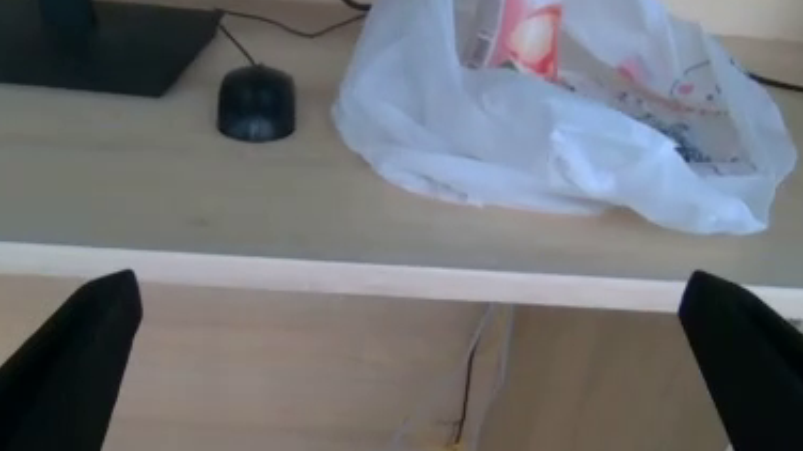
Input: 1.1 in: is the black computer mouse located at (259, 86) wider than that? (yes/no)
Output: Yes
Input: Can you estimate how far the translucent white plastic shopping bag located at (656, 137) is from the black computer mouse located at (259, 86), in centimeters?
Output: 25.2 cm
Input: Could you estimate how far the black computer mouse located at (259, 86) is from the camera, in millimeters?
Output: 462 mm
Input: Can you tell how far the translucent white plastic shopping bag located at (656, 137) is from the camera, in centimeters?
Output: 34.0 cm
